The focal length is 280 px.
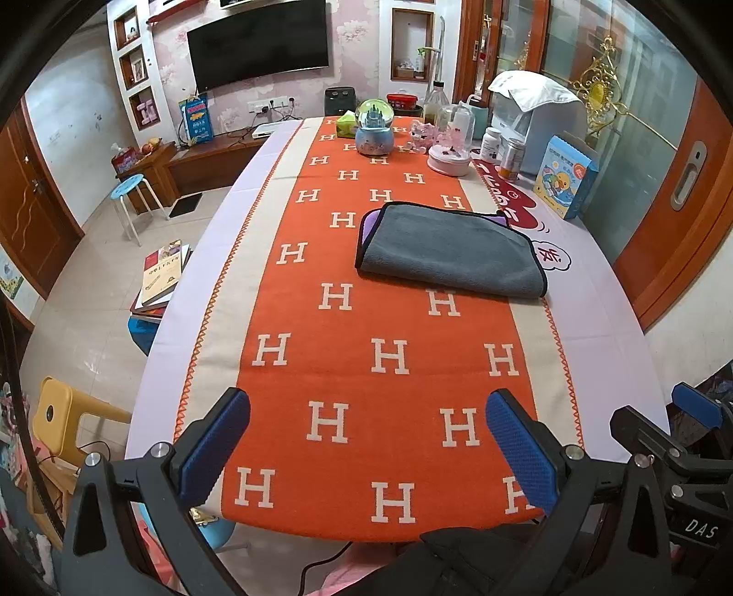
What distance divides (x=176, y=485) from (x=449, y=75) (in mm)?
2245

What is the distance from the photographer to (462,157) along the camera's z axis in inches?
22.72

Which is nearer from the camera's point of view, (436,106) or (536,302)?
(536,302)

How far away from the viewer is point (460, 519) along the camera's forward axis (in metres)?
0.227

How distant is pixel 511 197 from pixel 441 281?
376 millimetres

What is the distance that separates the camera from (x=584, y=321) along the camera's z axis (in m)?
0.370

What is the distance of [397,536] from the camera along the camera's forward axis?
0.221 meters

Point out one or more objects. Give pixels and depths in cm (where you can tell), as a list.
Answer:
- white appliance [536, 114]: 48.4 cm
- pink dish [449, 160]: 57.6 cm
- yellow stool [68, 417]
- orange H-pattern table runner [366, 358]: 34.2 cm
- snow globe [374, 128]: 60.4 cm
- blue box [566, 176]: 47.5 cm

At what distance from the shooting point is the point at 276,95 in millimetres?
1698

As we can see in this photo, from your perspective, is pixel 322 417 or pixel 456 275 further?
pixel 456 275

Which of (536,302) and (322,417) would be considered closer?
(322,417)

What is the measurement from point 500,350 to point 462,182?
43.5 centimetres

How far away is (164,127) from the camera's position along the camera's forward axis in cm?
164.1

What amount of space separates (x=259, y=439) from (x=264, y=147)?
32.07 inches

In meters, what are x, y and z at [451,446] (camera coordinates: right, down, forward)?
(0.098, 0.151, 0.277)

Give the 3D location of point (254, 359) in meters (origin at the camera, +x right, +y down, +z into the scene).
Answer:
(-0.140, 0.062, 0.339)

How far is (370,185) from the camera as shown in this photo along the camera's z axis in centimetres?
56.8

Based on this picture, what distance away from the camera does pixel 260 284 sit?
41.2 centimetres
